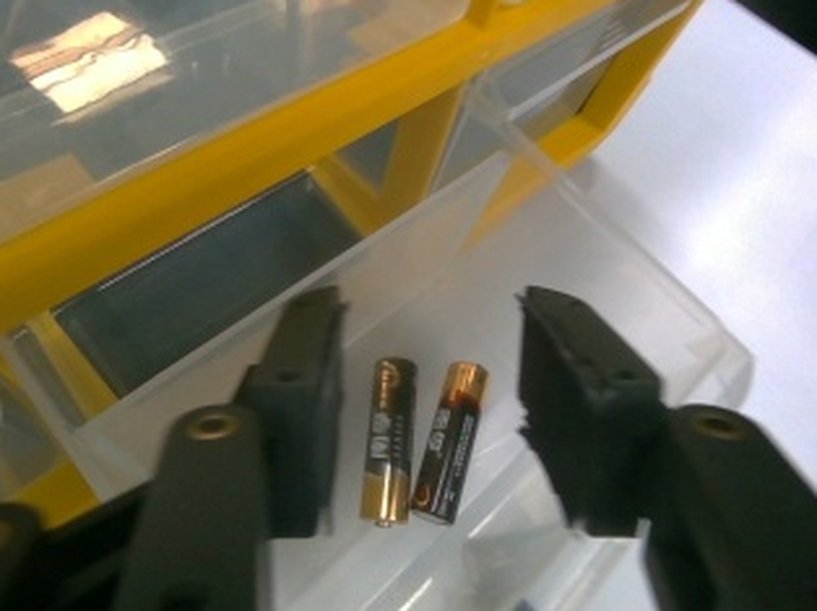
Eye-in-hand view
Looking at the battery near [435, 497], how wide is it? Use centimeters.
About 1.3 cm.
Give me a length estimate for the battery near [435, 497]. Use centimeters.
Estimated 4.9 cm.
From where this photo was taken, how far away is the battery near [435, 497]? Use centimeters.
Maybe 16.3 cm.
